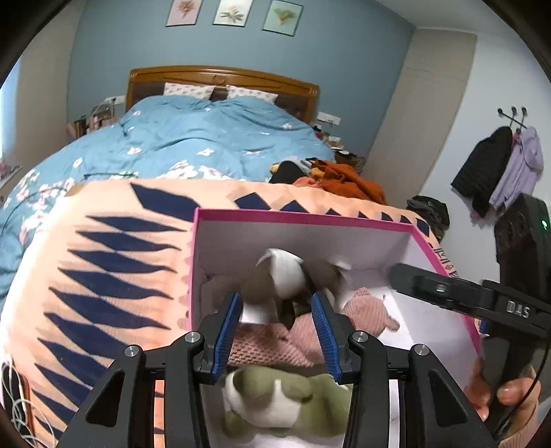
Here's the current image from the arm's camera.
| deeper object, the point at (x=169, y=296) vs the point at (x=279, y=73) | point at (x=279, y=73) |
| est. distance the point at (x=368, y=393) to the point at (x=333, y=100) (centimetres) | 226.5 |
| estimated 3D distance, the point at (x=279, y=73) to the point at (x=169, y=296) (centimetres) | 202.6 |
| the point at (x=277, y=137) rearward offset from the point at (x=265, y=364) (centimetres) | 96.5 |
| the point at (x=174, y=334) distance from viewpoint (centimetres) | 19.0 |
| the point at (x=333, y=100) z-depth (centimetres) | 170.0 |
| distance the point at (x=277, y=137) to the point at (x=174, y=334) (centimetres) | 116.9 |
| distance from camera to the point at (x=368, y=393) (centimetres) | 4.8 |
